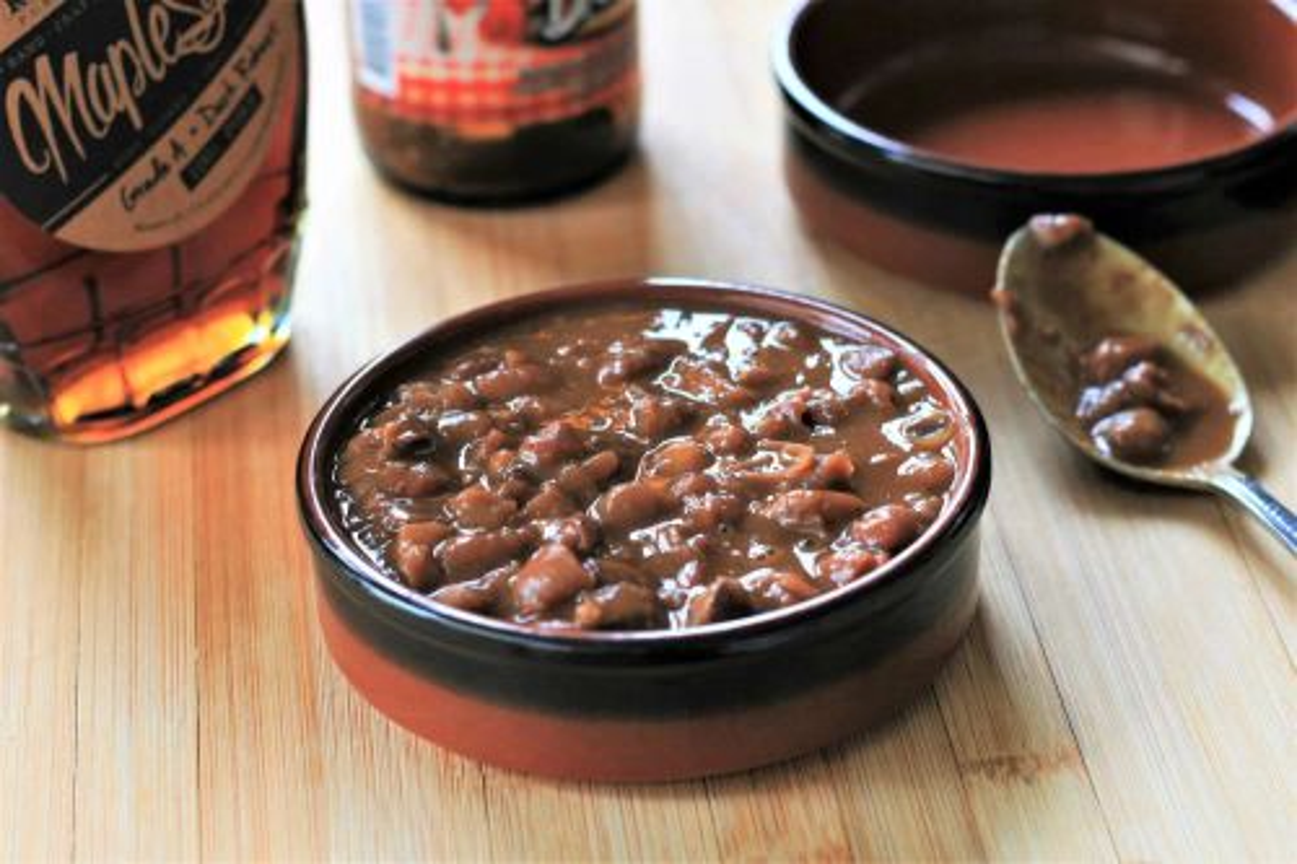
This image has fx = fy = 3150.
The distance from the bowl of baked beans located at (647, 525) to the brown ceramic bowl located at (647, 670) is 46 mm.
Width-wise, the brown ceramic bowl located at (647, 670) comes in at 126 mm.
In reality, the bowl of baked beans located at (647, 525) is 134 mm wide.
